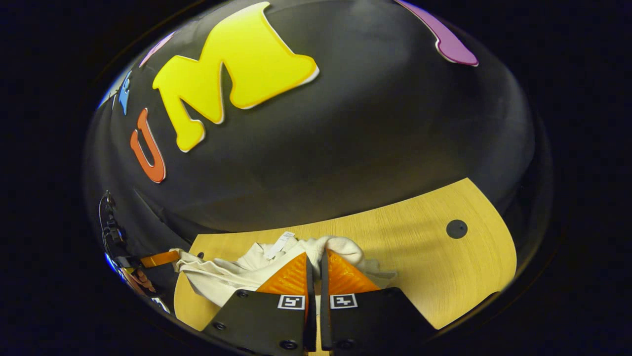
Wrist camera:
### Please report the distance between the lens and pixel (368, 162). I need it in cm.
About 29 cm.

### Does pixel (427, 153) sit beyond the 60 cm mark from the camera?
No.

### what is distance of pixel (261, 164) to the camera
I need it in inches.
About 12 in.

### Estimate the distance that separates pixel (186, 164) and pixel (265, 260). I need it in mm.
About 351 mm.

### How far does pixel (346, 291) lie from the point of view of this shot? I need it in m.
About 0.07 m.

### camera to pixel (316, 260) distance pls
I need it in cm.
About 12 cm.

